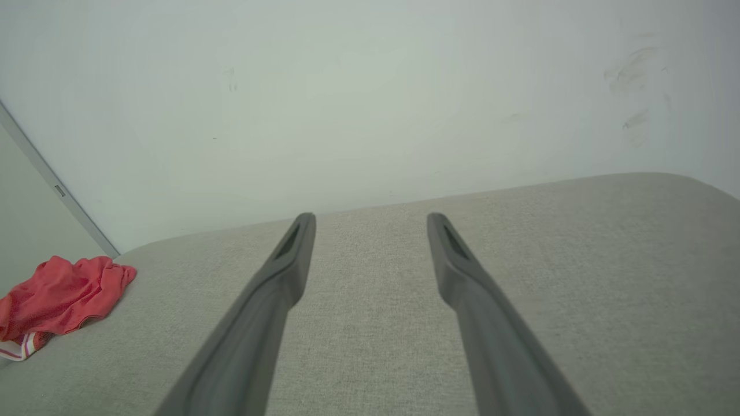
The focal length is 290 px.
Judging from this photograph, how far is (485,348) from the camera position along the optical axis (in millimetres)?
63

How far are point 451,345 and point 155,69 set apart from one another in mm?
774

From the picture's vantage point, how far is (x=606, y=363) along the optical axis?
0.644ft

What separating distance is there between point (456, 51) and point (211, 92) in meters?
0.51

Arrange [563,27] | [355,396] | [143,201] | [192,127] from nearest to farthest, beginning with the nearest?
1. [355,396]
2. [563,27]
3. [192,127]
4. [143,201]

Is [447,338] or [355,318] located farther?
[355,318]

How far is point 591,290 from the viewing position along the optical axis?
24.8 centimetres

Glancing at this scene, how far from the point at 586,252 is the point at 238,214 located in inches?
29.46

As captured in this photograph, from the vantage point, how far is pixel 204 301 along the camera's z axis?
369 millimetres

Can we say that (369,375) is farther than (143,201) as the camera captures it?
No

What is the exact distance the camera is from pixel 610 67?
18.37 inches

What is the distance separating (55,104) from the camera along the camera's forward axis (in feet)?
2.25

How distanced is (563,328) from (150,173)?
92.8 centimetres

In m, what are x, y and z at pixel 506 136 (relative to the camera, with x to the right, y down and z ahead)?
(0.273, -0.136, 0.552)

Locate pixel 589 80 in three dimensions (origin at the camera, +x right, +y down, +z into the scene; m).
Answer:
(0.391, -0.221, 0.481)

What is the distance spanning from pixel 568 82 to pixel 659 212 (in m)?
0.29

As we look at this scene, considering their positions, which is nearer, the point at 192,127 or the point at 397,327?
the point at 397,327

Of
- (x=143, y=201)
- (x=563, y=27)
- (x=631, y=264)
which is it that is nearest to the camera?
(x=631, y=264)

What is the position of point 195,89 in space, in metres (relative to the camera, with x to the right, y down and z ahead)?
(-0.379, -0.253, 0.607)

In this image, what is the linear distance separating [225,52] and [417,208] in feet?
1.62

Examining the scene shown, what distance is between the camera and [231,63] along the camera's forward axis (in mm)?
569

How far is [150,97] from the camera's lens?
0.63m

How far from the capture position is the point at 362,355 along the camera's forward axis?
247mm
